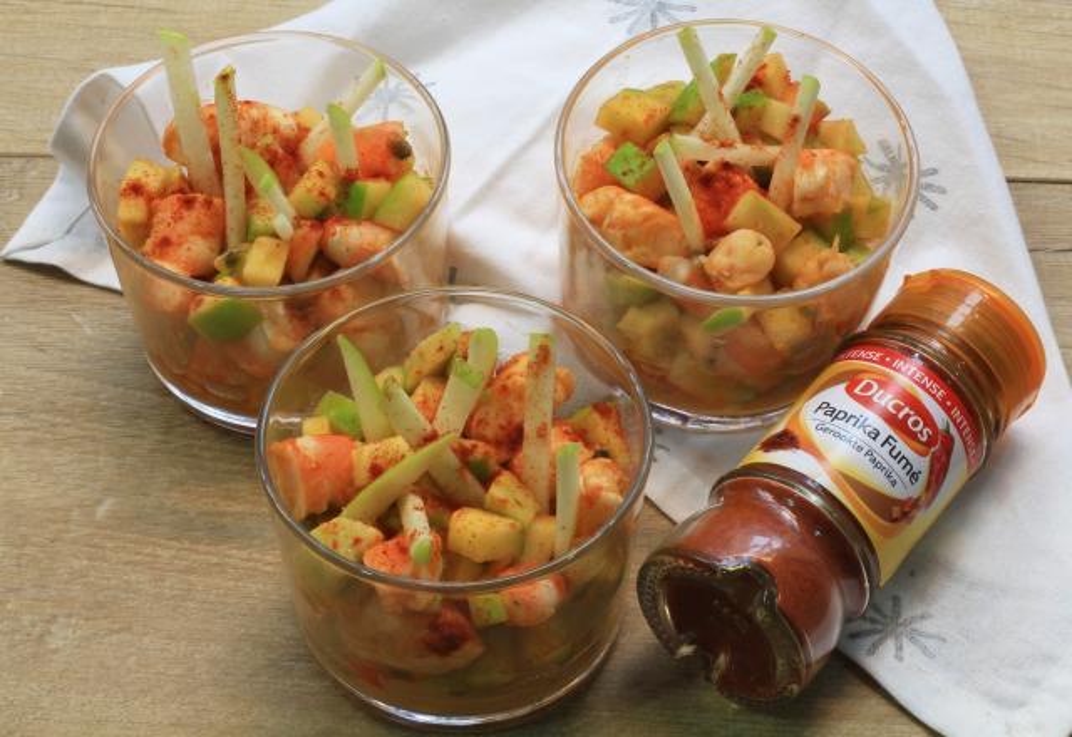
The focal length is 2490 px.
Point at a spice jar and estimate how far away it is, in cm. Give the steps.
Location: (841, 488)
Edge pixels: (697, 655), (1005, 297)
Apparent size = sqrt((1005 - 697)^2 + (655 - 297)^2) = 472 px
True size: about 10.6 cm
Depth = focal length * true size / apparent size = 2490 * 10.6 / 472 = 55.9 cm
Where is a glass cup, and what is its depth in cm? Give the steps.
Location: (367, 597)
Edge pixels: (454, 288), (458, 724)
Apparent size = sqrt((458 - 454)^2 + (724 - 288)^2) = 436 px
True size: about 9.6 cm
Depth = focal length * true size / apparent size = 2490 * 9.6 / 436 = 54.8 cm
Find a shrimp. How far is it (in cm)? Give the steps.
Location: (372, 151)
Edge pixels: (302, 153), (412, 149)
Apparent size = sqrt((412 - 302)^2 + (153 - 149)^2) = 110 px
True size: about 2.7 cm
Depth = focal length * true size / apparent size = 2490 * 2.7 / 110 = 61.1 cm
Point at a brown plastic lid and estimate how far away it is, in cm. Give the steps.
Location: (977, 330)
Edge pixels: (910, 275), (1041, 384)
Apparent size = sqrt((1041 - 910)^2 + (384 - 275)^2) = 170 px
True size: about 3.9 cm
Depth = focal length * true size / apparent size = 2490 * 3.9 / 170 = 57.1 cm
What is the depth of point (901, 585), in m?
0.58
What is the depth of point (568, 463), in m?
0.53
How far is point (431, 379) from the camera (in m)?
0.57
